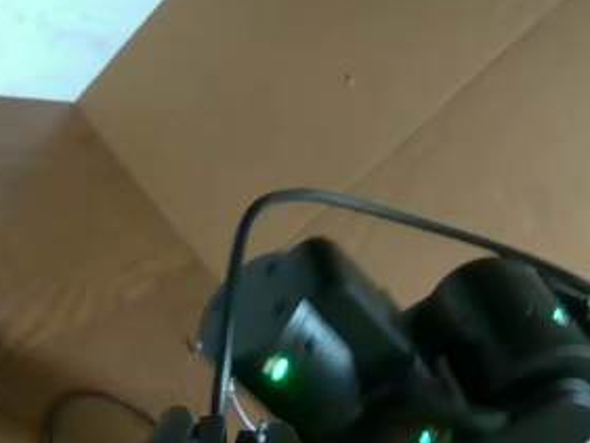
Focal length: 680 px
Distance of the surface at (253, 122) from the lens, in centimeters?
104.5 cm.

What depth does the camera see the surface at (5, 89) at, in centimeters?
92.2 cm.

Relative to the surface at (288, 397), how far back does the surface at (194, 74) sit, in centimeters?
79.0 cm.

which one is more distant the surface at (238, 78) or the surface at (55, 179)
The surface at (238, 78).

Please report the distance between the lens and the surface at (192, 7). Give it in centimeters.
104.4 cm.

